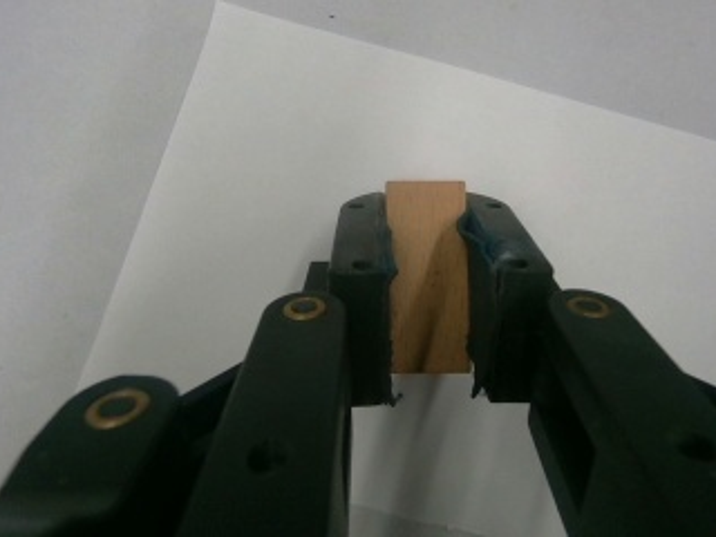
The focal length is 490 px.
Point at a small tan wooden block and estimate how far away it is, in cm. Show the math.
Pixel: (424, 202)
Edges: (424, 181), (430, 373)
Size in the image = √((430 - 424)² + (373 - 181)²) = 192 px
Real size ≈ 3.8 cm
Depth = focal length × real size / size in the image = 490 × 3.8 / 192 = 9.7 cm
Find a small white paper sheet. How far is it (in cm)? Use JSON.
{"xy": [661, 213], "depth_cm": 11.6}
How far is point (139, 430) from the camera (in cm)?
5.6
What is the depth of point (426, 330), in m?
0.10
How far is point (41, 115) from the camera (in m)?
0.11
